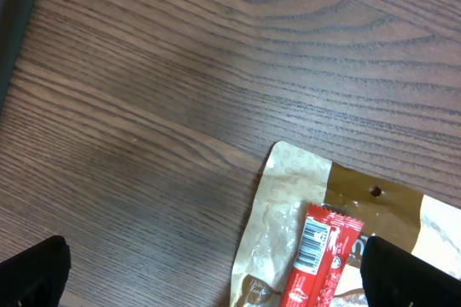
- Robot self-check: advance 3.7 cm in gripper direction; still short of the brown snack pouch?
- yes
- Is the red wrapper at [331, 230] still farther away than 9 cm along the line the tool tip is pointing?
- no
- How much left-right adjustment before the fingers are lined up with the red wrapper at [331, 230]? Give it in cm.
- 7.4 cm to the right
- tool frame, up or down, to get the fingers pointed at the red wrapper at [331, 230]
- down
